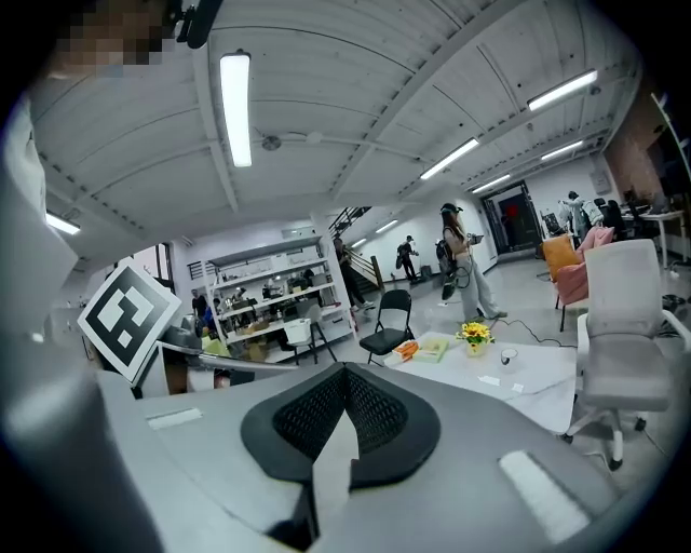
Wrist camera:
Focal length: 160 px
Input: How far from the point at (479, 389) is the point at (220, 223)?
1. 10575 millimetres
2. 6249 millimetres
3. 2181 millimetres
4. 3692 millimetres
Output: 4
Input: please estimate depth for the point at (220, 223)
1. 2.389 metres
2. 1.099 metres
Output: 1
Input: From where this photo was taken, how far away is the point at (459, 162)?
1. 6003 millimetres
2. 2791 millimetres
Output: 2
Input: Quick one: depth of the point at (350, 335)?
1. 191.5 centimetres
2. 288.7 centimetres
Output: 2
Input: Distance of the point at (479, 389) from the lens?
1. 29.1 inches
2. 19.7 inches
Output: 2
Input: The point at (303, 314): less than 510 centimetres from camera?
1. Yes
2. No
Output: 1
